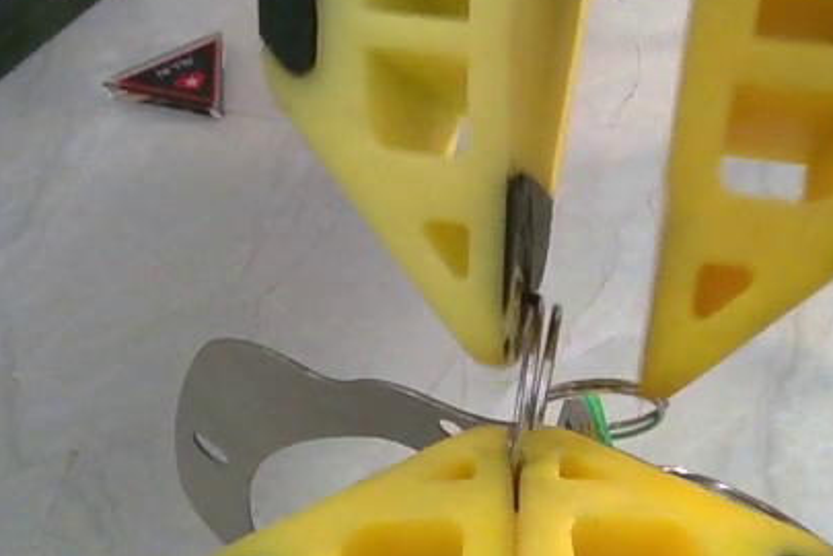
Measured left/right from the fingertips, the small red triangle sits 17.6 cm to the left.
